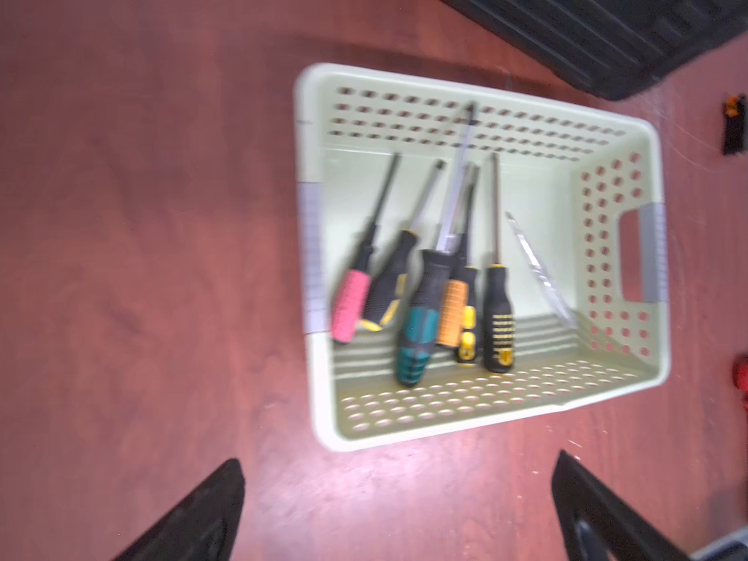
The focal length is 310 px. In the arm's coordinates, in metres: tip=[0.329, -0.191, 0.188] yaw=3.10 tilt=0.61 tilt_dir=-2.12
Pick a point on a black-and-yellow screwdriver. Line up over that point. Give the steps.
Black-and-yellow screwdriver: at (496, 305)
Spot straight below the gripper: (334, 362)
Offset right in the image ≈ 0.142 m
Offset up in the image ≈ 0.044 m
Image right, in the arm's axes = (cos(yaw), sin(yaw)) = (cos(3.10), sin(3.10)) = (-0.999, 0.042)
Image up, in the arm's axes = (-sin(yaw), cos(yaw)) = (-0.042, -0.999)
Move = offset right * image right + offset up * image up = 0.142 * (-0.999, 0.042) + 0.044 * (-0.042, -0.999) = (-0.144, -0.038) m
Target = tip + move = (0.329, -0.191) + (-0.144, -0.038) = (0.185, -0.229) m
Distance to move = sqrt((-0.144)^2 + (-0.038)^2) = 0.149 m
Already lined up (within 0.02 m)? 0.149 >= 0.02, so no
